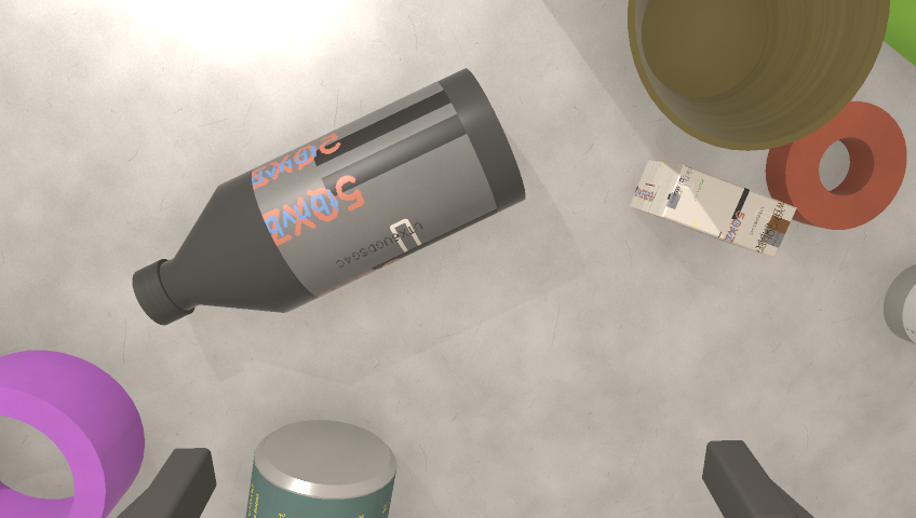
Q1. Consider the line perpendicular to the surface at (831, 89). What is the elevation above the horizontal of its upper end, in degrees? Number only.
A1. 23

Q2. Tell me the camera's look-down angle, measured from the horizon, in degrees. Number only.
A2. 77

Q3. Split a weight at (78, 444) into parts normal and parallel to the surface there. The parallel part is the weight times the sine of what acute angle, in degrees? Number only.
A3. 0

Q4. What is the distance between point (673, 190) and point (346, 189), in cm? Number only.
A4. 15.9

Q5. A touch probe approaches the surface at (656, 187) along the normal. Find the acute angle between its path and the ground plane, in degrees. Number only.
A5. 0

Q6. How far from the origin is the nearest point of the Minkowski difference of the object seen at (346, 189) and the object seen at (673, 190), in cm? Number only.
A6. 6.9

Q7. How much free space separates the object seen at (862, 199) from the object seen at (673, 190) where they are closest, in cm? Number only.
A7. 1.3

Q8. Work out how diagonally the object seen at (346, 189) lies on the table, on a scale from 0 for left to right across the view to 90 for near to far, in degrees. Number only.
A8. 25

